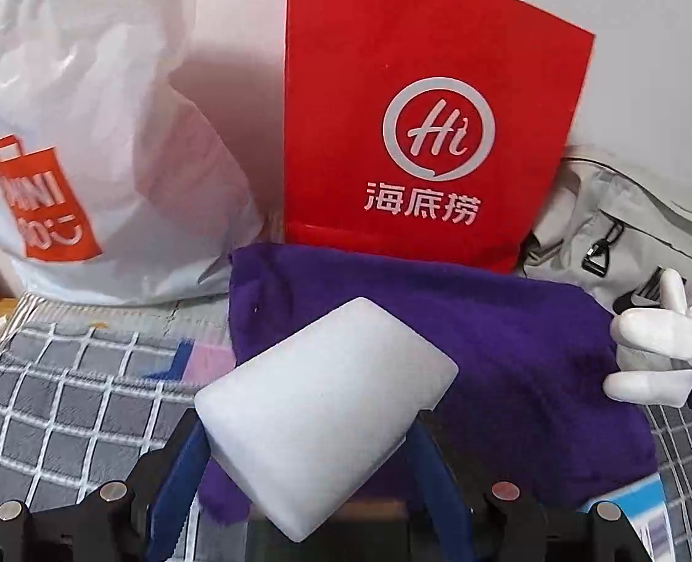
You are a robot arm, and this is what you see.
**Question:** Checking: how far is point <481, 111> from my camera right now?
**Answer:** 24.8 cm.

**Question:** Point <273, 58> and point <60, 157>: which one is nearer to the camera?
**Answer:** Point <60, 157>.

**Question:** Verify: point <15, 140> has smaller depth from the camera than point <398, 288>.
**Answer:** Yes.

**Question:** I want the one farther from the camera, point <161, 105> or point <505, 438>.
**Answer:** Point <505, 438>.

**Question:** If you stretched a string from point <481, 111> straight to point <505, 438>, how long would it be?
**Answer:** 24.0 cm.

